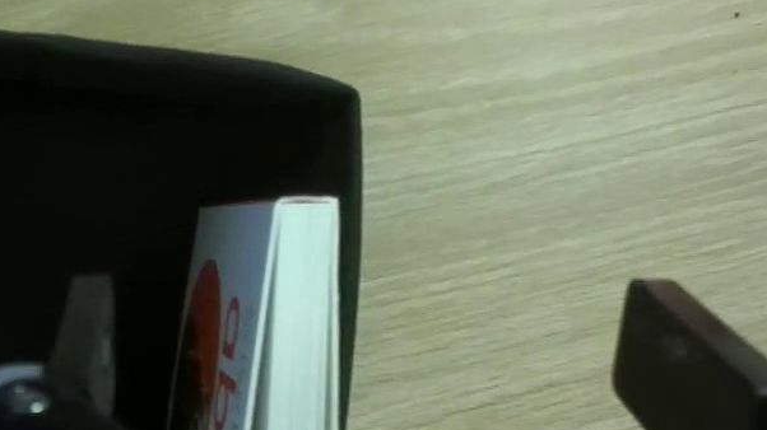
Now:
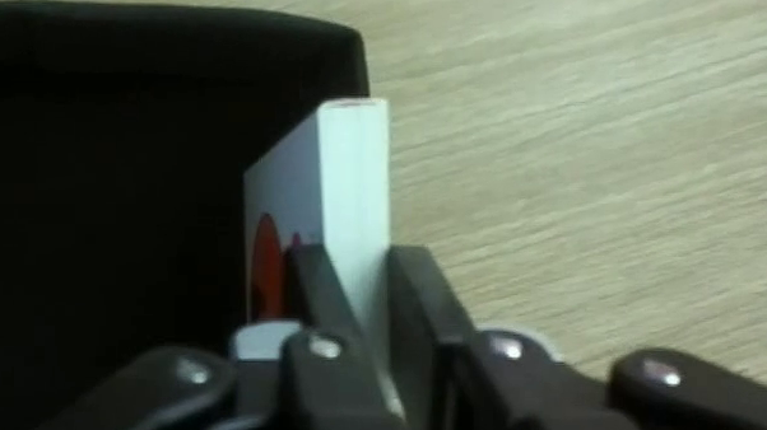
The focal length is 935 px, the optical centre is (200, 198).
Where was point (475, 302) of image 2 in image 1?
[432, 332]
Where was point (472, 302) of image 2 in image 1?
[428, 332]
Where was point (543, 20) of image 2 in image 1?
[520, 70]
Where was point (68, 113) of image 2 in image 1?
[64, 127]
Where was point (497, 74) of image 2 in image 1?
[473, 118]
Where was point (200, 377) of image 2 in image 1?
on the gripper
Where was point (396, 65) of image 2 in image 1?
[379, 102]
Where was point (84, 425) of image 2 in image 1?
on the gripper
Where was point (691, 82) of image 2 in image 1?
[648, 138]
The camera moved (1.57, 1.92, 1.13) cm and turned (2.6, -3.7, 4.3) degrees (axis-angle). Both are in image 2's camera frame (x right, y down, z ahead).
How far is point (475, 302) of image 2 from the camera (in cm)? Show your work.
Same point in image 1: (432, 332)
Lens distortion: small
With the camera's turn undone = (432, 332) rotated by (-2.6, 3.7, -4.3) degrees = (510, 358)
Disparity in y = 358 − 302 = 56 px
Pixels from centre = 358 − 198 = 160 px
Depth = (focal length × move down − pixels from centre × move ahead) / disparity = (935 × 1.92 − 160 × 1.13) / 56 = (1795.2 − 180.8) / 56 = 1614.4 / 56 = 28.8 cm
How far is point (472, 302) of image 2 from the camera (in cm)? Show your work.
Same point in image 1: (428, 332)
Lens distortion: small
With the camera's turn undone = (428, 332) rotated by (-2.6, 3.7, -4.3) degrees = (506, 358)
Disparity in y = 358 − 302 = 56 px
Pixels from centre = 358 − 198 = 160 px
Depth = (focal length × move down − pixels from centre × move ahead) / disparity = (935 × 1.92 − 160 × 1.13) / 56 = (1795.2 − 180.8) / 56 = 1614.4 / 56 = 28.8 cm
